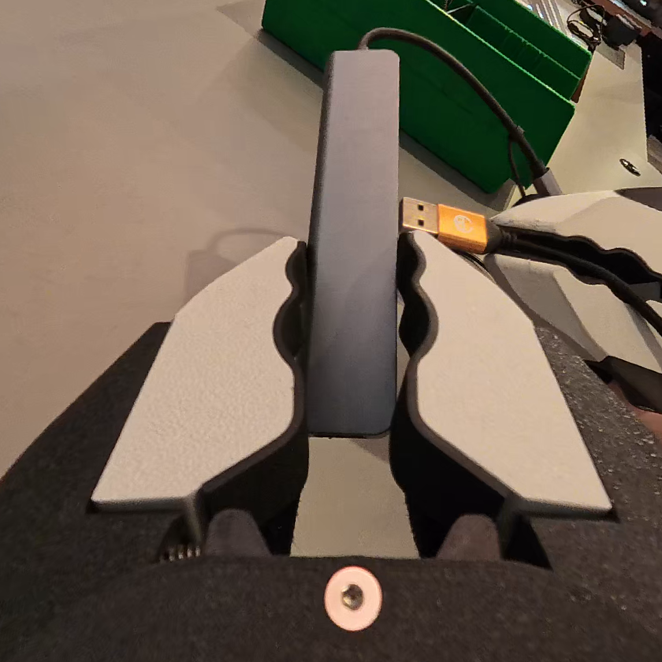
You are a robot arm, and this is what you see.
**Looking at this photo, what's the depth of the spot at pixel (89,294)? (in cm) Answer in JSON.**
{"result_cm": 21.0}

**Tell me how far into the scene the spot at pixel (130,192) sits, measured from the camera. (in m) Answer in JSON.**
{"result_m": 0.247}

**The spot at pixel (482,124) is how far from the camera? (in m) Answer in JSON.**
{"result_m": 0.357}

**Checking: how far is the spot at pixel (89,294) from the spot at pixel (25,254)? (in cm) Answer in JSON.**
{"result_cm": 3.2}

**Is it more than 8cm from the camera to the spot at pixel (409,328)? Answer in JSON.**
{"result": true}

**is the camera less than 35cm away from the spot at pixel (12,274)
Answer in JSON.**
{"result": true}

